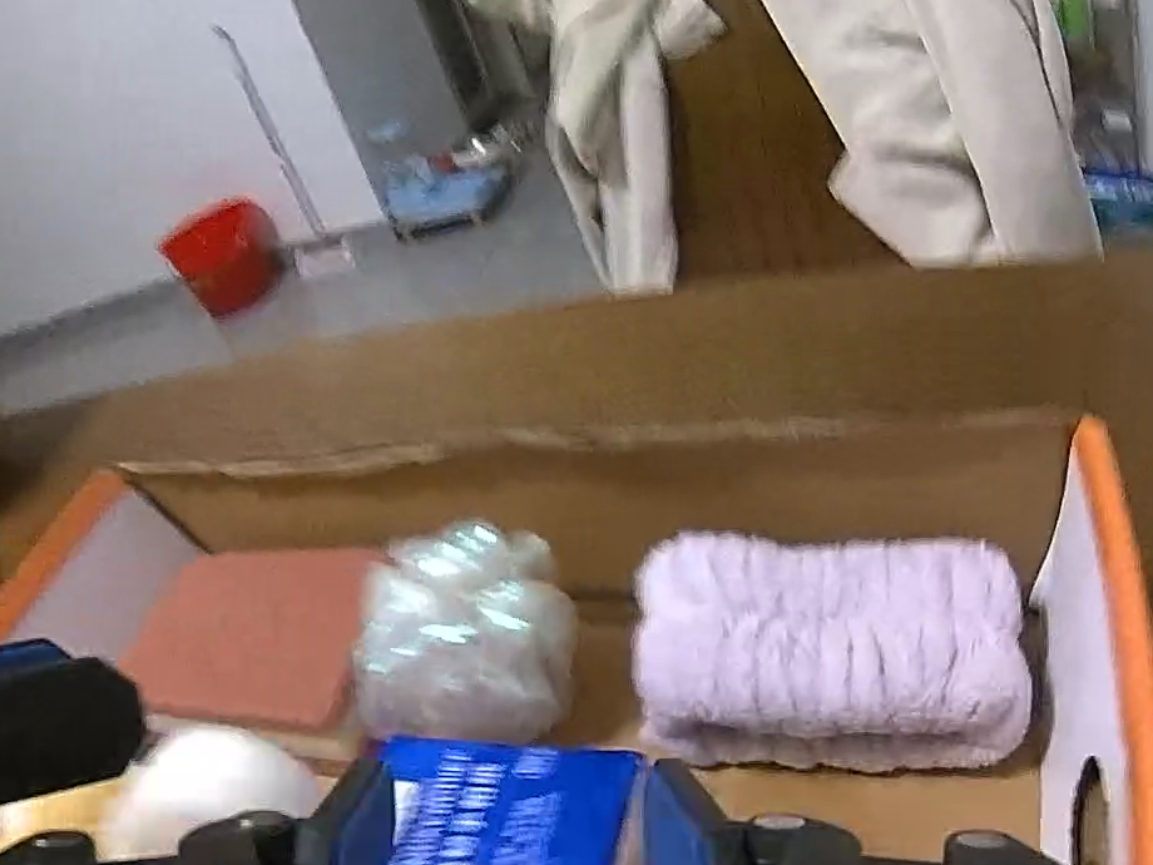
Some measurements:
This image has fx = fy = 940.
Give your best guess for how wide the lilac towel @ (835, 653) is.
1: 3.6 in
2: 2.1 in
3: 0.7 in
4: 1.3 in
2
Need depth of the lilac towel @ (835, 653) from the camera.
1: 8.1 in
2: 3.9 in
1
